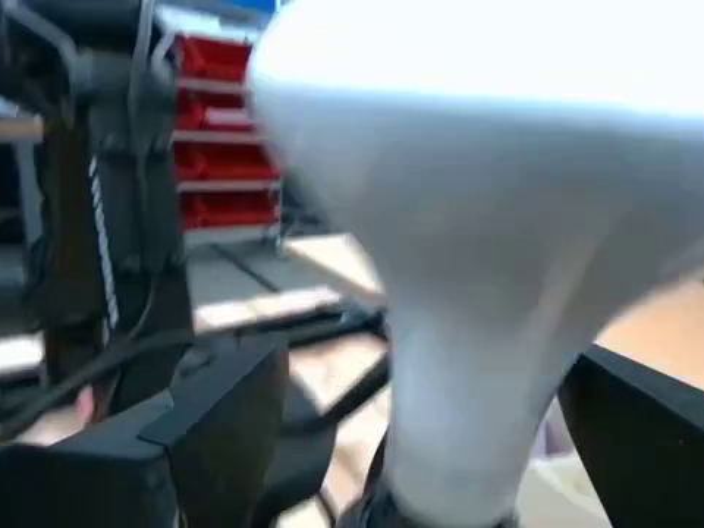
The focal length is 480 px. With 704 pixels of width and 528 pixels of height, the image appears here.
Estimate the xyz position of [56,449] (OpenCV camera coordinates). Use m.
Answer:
(-0.025, 0.016, 0.041)

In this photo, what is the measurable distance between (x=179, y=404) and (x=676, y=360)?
0.805 meters

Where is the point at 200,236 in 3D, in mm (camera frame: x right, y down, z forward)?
(-1036, -186, 3303)

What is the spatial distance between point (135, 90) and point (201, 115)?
3.124 meters

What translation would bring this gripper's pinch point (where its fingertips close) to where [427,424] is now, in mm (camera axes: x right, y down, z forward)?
(-2, 13, -17)

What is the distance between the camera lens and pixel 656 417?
70 millimetres

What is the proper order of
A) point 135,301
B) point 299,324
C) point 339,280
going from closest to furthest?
point 135,301 → point 299,324 → point 339,280

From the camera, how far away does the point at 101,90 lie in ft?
0.816

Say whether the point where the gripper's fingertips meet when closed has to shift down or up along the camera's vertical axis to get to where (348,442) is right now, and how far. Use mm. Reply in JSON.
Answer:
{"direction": "down", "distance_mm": 155}

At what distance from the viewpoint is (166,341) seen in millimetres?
266

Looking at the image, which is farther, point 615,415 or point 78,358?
point 78,358

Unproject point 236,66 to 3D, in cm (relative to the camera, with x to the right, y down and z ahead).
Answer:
(-76.5, -131.8, 319.7)

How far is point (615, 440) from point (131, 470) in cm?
7.5

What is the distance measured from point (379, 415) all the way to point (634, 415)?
45.1 cm

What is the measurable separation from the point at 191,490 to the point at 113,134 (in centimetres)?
23.7

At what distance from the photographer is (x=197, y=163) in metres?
3.180

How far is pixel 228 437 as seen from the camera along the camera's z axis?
7.4cm

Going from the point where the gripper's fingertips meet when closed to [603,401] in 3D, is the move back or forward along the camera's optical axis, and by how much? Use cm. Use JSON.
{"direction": "back", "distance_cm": 2.6}

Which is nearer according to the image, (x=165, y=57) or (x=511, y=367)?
(x=511, y=367)

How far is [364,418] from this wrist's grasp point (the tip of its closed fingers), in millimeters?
414

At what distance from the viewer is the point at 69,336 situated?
1.593 ft

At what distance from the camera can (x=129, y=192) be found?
25.8 cm

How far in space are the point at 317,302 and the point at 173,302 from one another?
47.7 centimetres

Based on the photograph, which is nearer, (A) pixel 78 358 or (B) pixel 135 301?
(B) pixel 135 301

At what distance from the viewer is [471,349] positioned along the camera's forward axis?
8.1 cm

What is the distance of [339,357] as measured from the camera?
61.4 centimetres

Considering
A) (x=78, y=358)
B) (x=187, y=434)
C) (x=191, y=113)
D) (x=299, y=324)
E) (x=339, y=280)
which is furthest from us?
(x=191, y=113)
